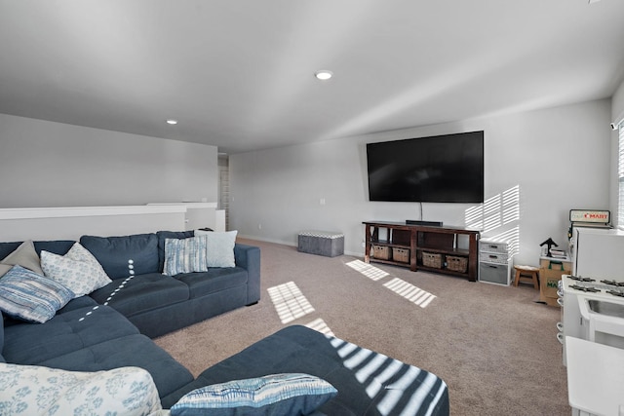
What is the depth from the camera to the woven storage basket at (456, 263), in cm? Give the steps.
Edge pixels: (445, 264), (468, 264)
Actual span parallel to the image plane ≈ 32.4 cm
Span in pixels = 468 - 445 = 23 px
Focal length ≈ 300 px
Depth = focal length · actual span / span in pixels = 300 · 32.4 / 23 = 422.6 cm
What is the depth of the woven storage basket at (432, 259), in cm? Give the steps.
Edge pixels: (421, 260), (442, 260)
Actual span parallel to the image plane ≈ 32.2 cm
Span in pixels = 442 - 421 = 21 px
Depth = focal length · actual span / span in pixels = 300 · 32.2 / 21 = 460.0 cm
